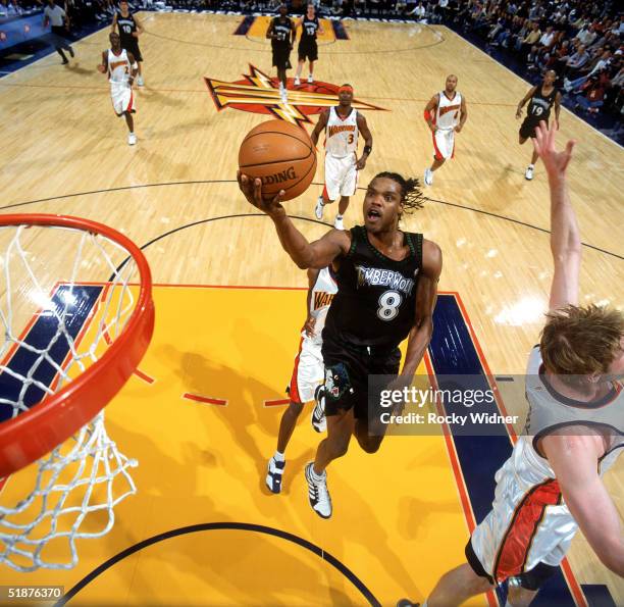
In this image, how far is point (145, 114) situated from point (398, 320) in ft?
27.8

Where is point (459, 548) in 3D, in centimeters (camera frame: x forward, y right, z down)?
(288, 93, 154)

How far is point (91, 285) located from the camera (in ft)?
15.6

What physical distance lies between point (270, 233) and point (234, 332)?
1.96 metres

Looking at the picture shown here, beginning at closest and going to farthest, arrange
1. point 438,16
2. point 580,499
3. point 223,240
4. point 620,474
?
point 580,499
point 620,474
point 223,240
point 438,16

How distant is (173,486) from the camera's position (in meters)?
3.08

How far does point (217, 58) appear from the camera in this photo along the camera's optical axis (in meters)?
13.1

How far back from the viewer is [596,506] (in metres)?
1.35

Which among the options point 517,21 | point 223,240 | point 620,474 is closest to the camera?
point 620,474

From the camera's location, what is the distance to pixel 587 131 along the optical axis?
1023cm

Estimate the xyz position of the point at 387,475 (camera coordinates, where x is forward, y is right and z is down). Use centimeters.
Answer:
(323, 53, 121)

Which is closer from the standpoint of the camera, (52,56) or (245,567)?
(245,567)

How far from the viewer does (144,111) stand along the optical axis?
366 inches

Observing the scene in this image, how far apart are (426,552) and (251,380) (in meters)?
1.83

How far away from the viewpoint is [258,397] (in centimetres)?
372

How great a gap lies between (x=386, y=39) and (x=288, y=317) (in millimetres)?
16304

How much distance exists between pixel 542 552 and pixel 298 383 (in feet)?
5.02

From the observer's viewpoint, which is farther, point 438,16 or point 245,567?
point 438,16

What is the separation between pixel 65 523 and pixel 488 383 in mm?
3383

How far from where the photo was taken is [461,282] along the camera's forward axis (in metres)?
5.25

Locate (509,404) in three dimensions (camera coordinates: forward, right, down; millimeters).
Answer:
(3871, 1667, 853)

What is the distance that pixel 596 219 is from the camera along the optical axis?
680 cm
